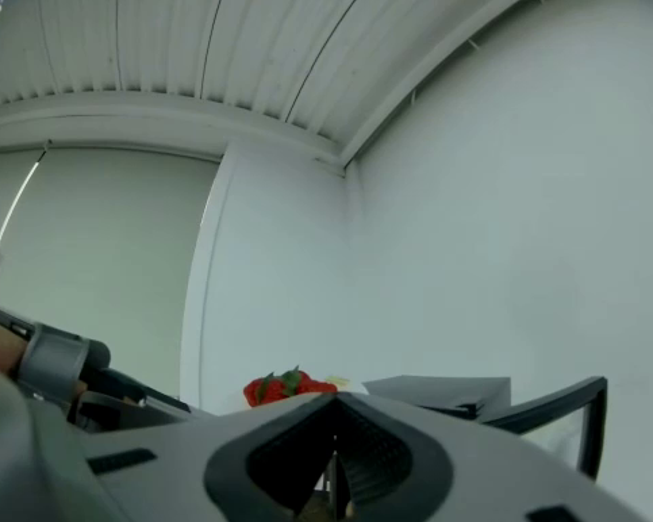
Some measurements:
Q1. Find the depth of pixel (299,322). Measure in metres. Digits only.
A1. 1.14

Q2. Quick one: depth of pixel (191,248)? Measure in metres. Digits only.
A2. 1.21

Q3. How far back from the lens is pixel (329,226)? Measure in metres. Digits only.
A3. 1.52

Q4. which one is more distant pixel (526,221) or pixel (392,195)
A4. pixel (392,195)

